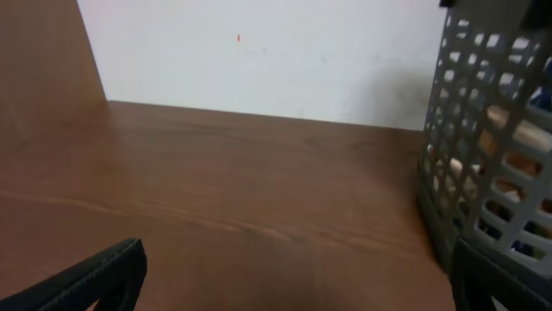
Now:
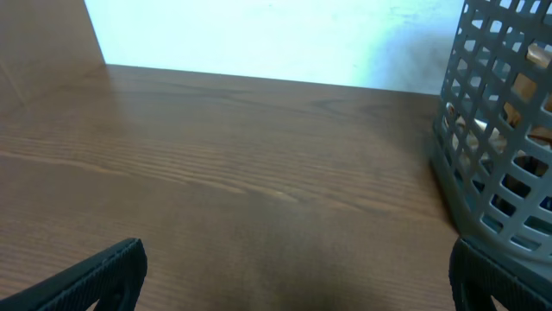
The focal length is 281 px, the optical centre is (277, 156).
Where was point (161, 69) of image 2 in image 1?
[160, 106]
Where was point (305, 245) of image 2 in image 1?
[298, 285]
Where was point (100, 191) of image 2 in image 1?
[100, 231]
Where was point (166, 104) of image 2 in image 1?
[164, 142]
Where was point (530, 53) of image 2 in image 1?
[489, 114]
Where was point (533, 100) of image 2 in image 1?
[495, 155]
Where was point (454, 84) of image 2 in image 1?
[434, 128]
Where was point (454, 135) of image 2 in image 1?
[435, 176]
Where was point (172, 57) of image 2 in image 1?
[171, 95]
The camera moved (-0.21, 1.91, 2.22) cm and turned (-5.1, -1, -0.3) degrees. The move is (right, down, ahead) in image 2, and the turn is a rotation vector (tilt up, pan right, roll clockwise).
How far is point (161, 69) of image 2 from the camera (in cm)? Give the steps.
Same point in image 1: (160, 106)
Lens distortion: small
Without the rotation = (160, 106) rotated by (5.1, 1, 0.3) degrees = (164, 80)
Parallax in y = 80 - 69 = 11 px
Pixels from centre = 80 - 156 = -76 px
Depth = (focal length × move down - pixels from centre × move ahead) / parallax = (281 × 1.91 - (-76) × 2.22) / 11 = (536.71 - (-168.72)) / 11 = 705.43 / 11 = 64.1 cm
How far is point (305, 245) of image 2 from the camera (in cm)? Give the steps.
Same point in image 1: (298, 285)
Lens distortion: small
Without the rotation = (298, 285) rotated by (5.1, 1, 0.3) degrees = (302, 256)
Parallax in y = 256 - 245 = 11 px
Pixels from centre = 256 - 156 = 100 px
Depth = (focal length × move down - pixels from centre × move ahead) / parallax = (281 × 1.91 - 100 × 2.22) / 11 = (536.71 - 222) / 11 = 314.71 / 11 = 28.6 cm
